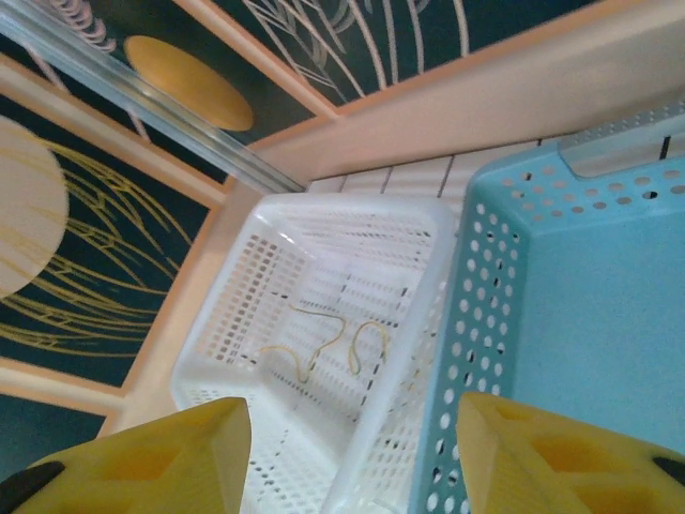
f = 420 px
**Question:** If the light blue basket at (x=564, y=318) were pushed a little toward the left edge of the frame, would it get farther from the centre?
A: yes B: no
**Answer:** B

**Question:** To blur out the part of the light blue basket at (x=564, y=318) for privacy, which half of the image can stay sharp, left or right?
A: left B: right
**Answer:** A

